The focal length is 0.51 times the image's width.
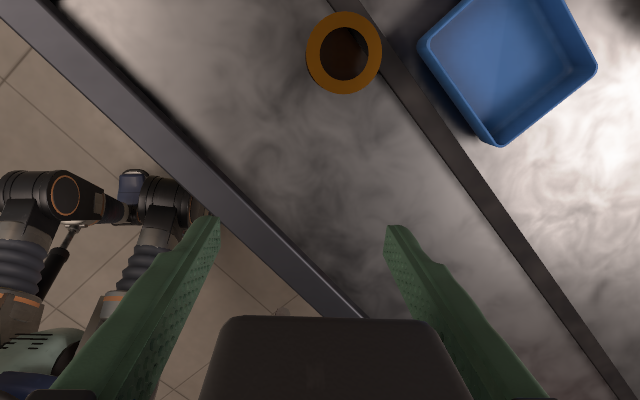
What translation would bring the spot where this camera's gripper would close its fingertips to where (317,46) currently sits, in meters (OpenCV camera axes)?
(0.006, -0.153, 0.129)

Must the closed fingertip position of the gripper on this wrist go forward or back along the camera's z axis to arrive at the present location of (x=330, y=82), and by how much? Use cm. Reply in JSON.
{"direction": "forward", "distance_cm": 14.0}

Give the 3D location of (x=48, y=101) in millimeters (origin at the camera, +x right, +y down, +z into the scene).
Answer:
(-859, -312, 1067)

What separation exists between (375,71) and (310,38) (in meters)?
0.065

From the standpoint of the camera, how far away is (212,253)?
0.490ft

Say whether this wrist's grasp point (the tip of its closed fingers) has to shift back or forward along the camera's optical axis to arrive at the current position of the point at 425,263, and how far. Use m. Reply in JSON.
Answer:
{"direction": "back", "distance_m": 0.037}

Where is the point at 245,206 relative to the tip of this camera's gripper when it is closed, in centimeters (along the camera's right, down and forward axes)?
(-7.5, -1.1, 20.9)

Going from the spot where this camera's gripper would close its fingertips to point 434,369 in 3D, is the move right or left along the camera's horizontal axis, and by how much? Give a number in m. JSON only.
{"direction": "right", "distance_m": 0.022}

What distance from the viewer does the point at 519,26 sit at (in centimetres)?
34.4

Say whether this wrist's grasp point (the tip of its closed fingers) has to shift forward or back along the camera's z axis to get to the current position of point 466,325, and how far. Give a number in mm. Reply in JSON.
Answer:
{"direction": "back", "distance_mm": 69}

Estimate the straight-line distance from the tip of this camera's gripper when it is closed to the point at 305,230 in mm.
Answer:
246

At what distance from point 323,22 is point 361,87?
6.4 centimetres

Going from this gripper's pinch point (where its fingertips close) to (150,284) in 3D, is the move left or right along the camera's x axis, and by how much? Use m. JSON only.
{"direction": "left", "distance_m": 0.045}

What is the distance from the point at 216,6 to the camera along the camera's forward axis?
325 mm

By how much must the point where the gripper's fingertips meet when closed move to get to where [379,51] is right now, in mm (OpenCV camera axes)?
(61, -150, 133)

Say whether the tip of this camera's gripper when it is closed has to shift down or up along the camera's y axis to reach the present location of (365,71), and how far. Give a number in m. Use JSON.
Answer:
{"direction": "up", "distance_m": 0.134}

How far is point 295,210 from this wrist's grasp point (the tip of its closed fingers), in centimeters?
23.7

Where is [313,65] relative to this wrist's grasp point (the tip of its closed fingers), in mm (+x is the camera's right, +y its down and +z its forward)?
(2, -138, 134)

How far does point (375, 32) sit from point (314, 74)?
6.4 cm

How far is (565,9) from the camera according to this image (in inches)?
12.28
